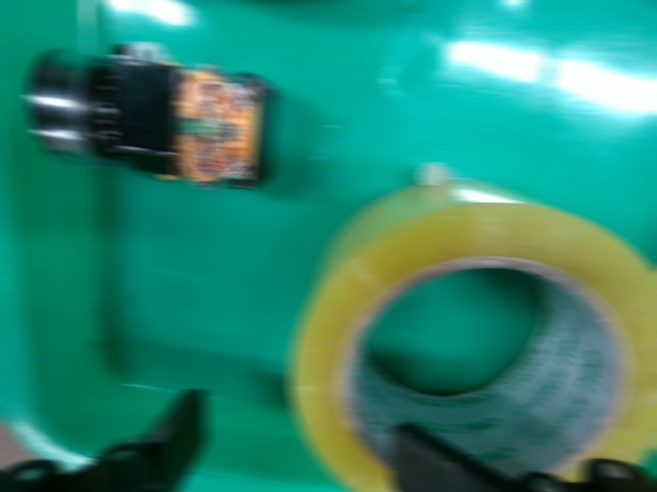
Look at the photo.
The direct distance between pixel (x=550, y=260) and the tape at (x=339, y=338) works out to 5.9cm.
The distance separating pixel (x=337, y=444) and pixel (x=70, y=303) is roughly 11.6cm.
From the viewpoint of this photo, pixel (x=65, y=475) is 10.6cm away.
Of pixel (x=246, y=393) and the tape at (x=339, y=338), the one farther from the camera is pixel (x=246, y=393).
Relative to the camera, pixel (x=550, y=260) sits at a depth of 10.3cm.
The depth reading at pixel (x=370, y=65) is 13.5cm.
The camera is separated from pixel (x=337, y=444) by 12.2cm.
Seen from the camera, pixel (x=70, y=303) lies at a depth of 15.4cm.
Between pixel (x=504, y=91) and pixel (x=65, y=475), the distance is 17.6cm.
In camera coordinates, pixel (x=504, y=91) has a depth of 13.5cm.
